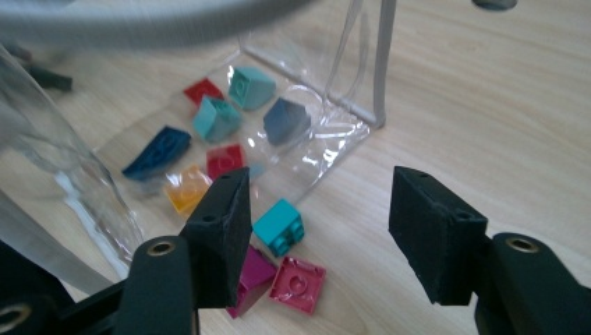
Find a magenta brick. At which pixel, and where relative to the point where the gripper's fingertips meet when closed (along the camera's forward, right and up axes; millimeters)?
(251, 272), offset (94, -38, -65)

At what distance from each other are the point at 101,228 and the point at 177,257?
9.67 inches

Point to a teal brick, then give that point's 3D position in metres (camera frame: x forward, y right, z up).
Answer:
[279,226], at (0.209, -0.011, -0.041)

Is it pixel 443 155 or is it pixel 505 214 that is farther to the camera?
pixel 443 155

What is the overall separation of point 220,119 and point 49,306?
0.235m

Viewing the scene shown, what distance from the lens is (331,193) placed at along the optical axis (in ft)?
0.827

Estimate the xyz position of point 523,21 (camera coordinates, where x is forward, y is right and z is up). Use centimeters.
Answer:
(33.4, 25.4, 16.2)

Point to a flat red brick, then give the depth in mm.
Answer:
(298, 284), 210 mm

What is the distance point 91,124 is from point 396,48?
1.138ft

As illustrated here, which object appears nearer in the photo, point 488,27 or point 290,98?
point 290,98

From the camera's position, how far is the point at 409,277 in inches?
8.30

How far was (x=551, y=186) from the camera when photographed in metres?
0.233

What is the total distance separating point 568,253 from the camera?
206 millimetres

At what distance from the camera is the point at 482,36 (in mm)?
330

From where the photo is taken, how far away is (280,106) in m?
0.274

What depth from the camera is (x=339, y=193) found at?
0.824 ft

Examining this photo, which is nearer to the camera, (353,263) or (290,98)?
(353,263)

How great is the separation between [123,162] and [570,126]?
0.408m

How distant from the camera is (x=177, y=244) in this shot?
65mm

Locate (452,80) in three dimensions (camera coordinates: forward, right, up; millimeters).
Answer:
(301, 157, 87)
